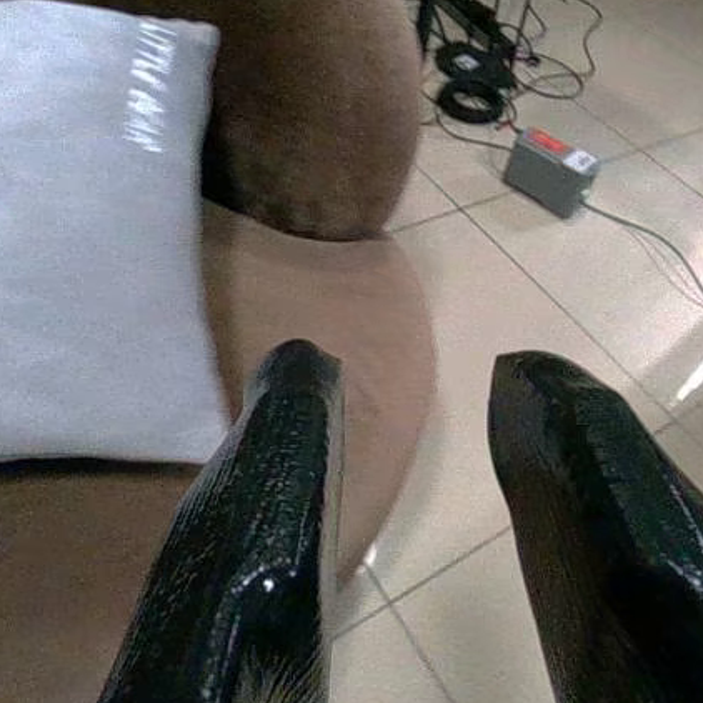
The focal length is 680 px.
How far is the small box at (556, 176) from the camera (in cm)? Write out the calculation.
Physical size ≈ 17.4 cm
Edges: (511, 153), (586, 191)
Size in the image = √((586 - 511)² + (191 - 153)²) = 84 px
Distance = focal length × physical size / size in the image = 680 × 17.4 / 84 = 140.9 cm
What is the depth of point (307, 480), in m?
0.065
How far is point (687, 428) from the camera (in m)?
1.001
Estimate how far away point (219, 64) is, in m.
0.597
